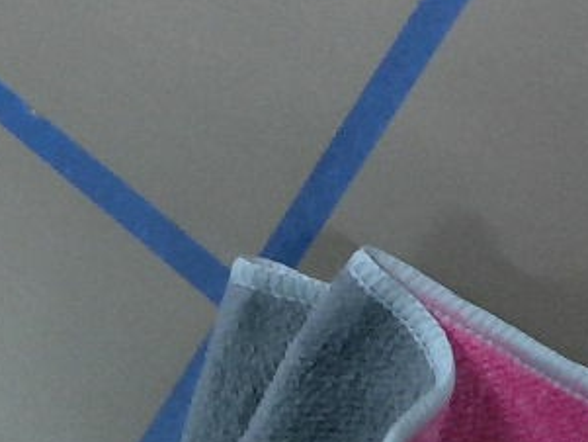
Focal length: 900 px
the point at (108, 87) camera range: 250 mm.
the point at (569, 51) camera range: 195 mm.
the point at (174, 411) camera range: 247 mm.
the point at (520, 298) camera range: 204 mm.
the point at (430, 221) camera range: 212 mm.
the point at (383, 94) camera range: 215 mm.
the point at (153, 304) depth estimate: 248 mm.
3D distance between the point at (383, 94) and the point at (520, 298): 58 mm.
